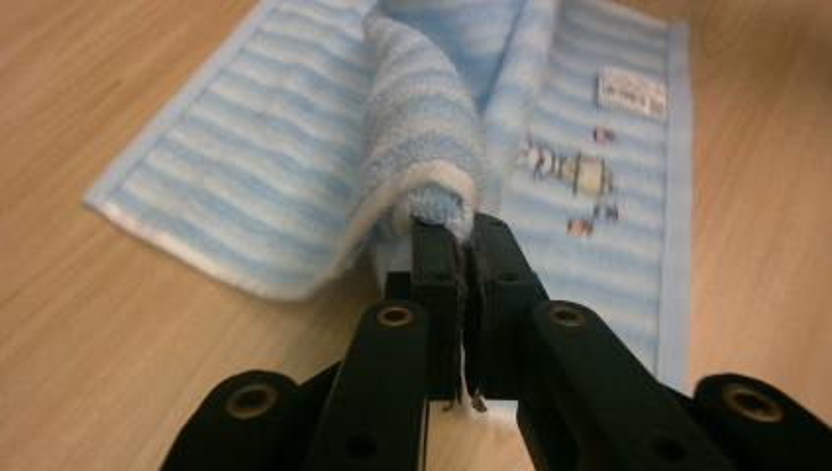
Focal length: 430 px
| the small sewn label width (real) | 4 centimeters |
